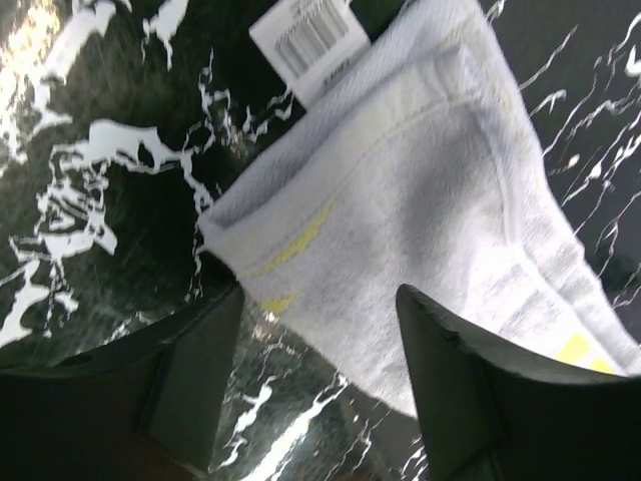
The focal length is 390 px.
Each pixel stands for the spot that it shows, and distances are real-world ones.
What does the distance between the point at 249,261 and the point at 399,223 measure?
0.062 meters

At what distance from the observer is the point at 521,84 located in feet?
0.524

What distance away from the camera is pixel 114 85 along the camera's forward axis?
0.108 meters

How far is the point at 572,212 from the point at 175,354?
0.211 meters

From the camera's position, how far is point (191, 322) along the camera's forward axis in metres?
0.100

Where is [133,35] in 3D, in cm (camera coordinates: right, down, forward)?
(-5.1, -5.7, 10.5)

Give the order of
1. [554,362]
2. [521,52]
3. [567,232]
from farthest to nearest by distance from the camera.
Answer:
1. [567,232]
2. [521,52]
3. [554,362]

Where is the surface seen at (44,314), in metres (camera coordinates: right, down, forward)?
(-0.092, 0.023, 0.129)

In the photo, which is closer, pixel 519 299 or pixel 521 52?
pixel 521 52

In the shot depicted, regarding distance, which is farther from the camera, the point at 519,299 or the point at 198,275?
the point at 519,299

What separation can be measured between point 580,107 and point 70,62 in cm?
20.1

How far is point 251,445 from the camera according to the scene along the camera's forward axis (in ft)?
0.639

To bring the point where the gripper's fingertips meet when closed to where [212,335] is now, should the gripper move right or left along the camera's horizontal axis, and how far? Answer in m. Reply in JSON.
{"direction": "left", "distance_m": 0.030}

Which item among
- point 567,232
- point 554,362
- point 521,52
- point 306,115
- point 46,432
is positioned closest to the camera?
point 46,432

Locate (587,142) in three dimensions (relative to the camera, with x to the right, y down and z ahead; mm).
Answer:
(130, -50, 189)

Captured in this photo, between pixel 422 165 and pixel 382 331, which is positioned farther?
pixel 382 331

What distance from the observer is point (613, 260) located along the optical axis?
24.4 centimetres

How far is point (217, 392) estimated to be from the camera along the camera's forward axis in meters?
0.121

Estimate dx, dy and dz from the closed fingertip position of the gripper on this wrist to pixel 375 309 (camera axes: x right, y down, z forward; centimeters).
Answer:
(2.5, 0.9, 1.9)

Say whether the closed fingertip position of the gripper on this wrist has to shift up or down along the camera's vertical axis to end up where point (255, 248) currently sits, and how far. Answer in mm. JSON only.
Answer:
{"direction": "up", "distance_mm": 18}

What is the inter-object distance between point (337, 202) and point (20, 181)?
0.095 m

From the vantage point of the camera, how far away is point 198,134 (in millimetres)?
122

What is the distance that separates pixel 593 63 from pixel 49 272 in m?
0.228

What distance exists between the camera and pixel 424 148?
146 mm

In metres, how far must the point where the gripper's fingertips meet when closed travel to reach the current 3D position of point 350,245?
0.023

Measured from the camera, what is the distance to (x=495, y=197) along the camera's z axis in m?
0.167

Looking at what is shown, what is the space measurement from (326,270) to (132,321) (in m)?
0.073
